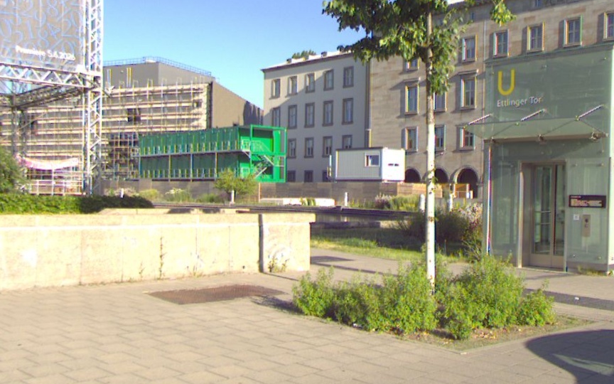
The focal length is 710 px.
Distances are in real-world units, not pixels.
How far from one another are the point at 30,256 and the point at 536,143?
10.1 meters

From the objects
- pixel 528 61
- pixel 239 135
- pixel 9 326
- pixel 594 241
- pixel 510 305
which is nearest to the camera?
pixel 9 326

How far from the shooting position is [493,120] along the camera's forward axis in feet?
46.1

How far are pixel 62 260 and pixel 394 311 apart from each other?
4.60 m

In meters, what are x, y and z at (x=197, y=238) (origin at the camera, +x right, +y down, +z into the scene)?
(-1.65, 0.68, 10.66)

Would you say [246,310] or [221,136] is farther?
[221,136]

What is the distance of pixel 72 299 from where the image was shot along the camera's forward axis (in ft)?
26.7

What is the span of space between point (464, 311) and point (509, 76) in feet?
29.2

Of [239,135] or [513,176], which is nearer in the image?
[513,176]

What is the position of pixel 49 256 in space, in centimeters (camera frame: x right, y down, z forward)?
(-334, 80, 913)

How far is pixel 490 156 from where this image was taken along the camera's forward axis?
1511cm

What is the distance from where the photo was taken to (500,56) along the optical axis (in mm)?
15121

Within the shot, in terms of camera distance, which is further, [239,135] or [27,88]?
[239,135]

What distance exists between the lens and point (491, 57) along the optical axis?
15238mm

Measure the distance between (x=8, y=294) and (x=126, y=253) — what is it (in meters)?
1.83

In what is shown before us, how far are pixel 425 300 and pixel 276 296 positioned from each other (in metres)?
2.27

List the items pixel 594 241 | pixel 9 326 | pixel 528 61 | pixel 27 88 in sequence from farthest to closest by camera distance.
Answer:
pixel 27 88 > pixel 528 61 > pixel 594 241 > pixel 9 326

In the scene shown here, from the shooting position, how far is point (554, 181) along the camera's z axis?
14419mm

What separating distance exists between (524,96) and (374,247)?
4940 millimetres

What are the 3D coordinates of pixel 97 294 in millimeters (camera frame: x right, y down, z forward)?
(-2562, 1206, 8592)

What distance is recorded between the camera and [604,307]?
900 centimetres

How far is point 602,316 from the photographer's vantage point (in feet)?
27.7

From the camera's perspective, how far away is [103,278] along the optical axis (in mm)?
9636
